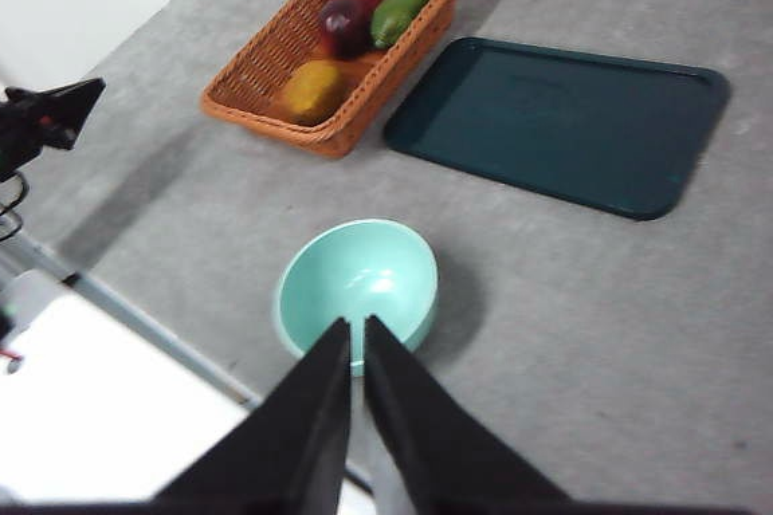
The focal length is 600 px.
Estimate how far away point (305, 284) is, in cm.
46.3
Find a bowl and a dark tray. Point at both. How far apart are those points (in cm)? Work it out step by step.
Bowl: at (357, 283), depth ≈ 48.2 cm
Dark tray: at (558, 124), depth ≈ 53.4 cm
Difference in the image plane ≈ 22.2 cm
Depth difference = 53.4 - 48.2 = 5.2 cm
Straight-line distance = √(difference in the image plane² + depth difference²) = √(22.2² + 5.2²) = 22.8 cm
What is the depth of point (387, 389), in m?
0.09
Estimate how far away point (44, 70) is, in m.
1.46
